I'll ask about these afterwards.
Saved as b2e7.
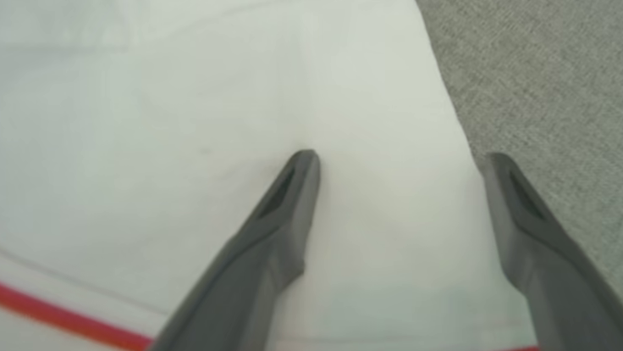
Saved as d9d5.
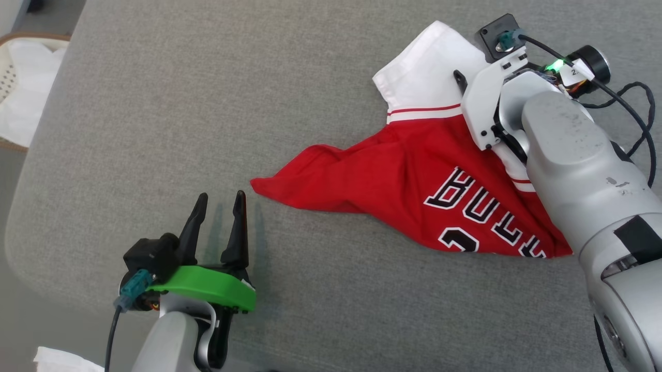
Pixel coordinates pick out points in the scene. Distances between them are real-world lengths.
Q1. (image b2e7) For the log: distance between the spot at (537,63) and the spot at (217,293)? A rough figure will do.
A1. Roughly 14 centimeters

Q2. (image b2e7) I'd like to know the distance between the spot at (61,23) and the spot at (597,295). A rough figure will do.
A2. Roughly 17 centimeters

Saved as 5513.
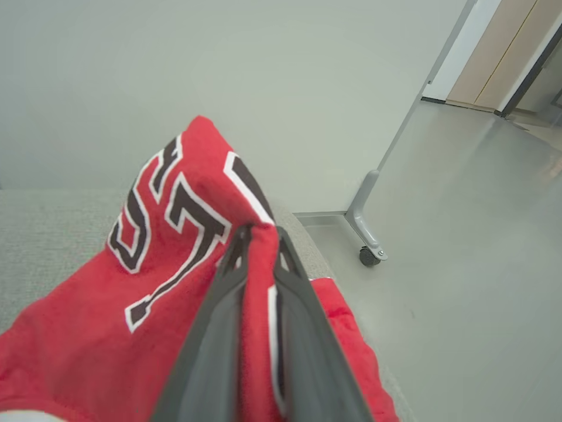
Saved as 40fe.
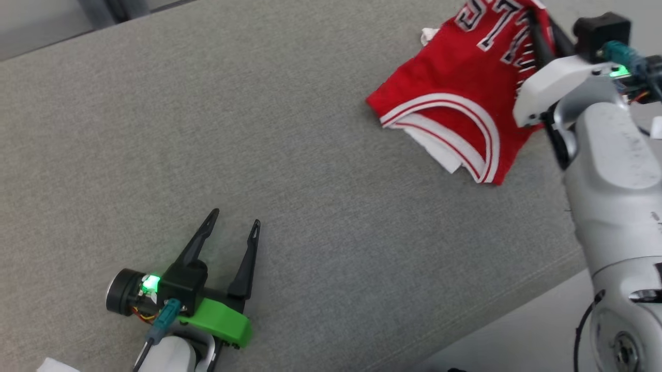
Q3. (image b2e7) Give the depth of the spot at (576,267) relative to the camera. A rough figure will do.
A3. Roughly 7 centimeters

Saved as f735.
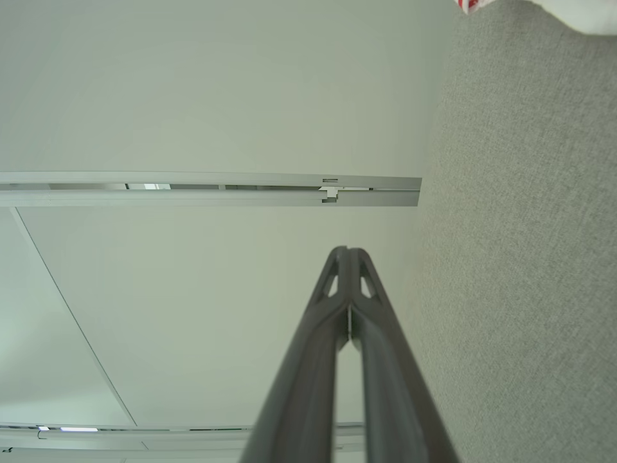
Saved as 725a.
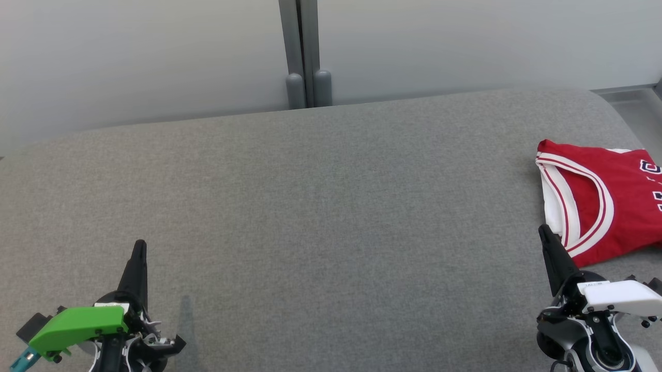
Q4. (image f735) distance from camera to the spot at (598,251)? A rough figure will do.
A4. Roughly 14 centimeters

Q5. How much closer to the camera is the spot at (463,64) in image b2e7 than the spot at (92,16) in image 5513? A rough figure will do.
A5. 26 centimeters

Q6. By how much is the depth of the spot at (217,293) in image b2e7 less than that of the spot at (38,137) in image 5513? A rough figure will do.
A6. 40 centimeters

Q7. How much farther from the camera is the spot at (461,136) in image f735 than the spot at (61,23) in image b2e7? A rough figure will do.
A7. 15 centimeters

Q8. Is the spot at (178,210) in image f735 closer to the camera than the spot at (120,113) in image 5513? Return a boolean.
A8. False

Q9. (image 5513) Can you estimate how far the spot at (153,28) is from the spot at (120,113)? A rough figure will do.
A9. Roughly 16 centimeters

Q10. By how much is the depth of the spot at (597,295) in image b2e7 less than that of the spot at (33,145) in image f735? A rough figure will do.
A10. 57 centimeters

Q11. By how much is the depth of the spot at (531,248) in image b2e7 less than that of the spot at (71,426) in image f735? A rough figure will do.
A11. 105 centimeters

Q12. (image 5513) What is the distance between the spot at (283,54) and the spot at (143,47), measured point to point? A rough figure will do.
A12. Roughly 26 centimeters

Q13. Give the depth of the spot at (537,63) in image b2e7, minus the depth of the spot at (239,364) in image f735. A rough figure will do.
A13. -78 centimeters

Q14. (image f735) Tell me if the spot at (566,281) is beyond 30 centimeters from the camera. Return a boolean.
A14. False

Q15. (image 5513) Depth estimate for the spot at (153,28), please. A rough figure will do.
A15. Roughly 45 centimeters

